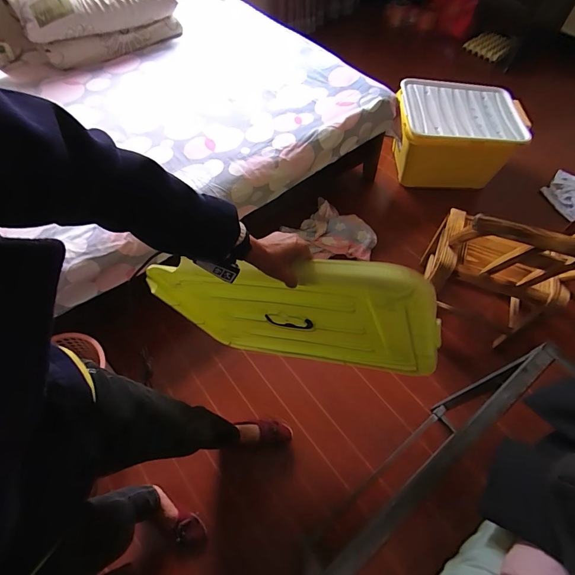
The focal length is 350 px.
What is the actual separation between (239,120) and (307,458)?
122.9cm

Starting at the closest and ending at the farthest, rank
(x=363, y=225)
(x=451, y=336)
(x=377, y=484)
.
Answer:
(x=377, y=484), (x=451, y=336), (x=363, y=225)

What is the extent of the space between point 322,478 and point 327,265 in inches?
32.69

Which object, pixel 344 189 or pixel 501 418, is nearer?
pixel 501 418

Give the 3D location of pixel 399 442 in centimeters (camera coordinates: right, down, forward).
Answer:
(35.5, 49.0, 110.3)

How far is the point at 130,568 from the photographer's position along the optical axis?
1.00 meters

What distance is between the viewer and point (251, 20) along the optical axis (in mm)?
1599

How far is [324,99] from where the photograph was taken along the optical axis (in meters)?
1.38

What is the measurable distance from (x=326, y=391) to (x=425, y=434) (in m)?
0.34

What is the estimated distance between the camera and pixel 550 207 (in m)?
1.56

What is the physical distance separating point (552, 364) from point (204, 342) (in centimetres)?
103.0

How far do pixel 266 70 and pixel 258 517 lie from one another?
1778mm

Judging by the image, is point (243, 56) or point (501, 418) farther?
point (243, 56)

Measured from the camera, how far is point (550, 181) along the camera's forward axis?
1557 millimetres

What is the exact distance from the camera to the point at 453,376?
3.969 feet

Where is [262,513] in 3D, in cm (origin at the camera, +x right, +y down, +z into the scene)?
(-7.8, 70.4, 108.6)

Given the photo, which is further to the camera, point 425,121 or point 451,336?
point 425,121

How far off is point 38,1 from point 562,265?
6.203ft

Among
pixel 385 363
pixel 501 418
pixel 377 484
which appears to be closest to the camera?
pixel 501 418

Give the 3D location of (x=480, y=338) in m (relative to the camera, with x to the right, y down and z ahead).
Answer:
(0.681, 0.181, 1.232)

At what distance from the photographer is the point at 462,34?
2.05 metres

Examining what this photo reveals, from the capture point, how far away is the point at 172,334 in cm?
130.2

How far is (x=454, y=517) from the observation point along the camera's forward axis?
549 mm
